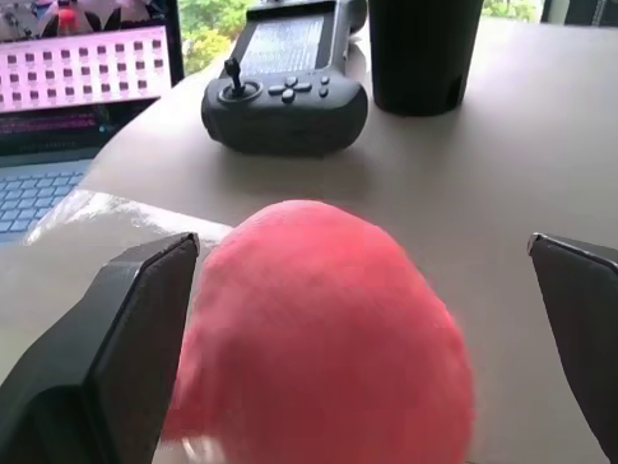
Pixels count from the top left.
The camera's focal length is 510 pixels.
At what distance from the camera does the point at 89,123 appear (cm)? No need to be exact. 59
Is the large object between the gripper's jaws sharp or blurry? Blurry
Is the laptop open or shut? The laptop is open.
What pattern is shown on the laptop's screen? Rows of small icons on a pink background
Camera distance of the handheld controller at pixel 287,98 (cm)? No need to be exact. 28
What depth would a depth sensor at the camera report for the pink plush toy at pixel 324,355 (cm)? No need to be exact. 12
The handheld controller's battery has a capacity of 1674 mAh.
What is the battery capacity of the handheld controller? The handheld controller's battery capacity is 1674 mAh.
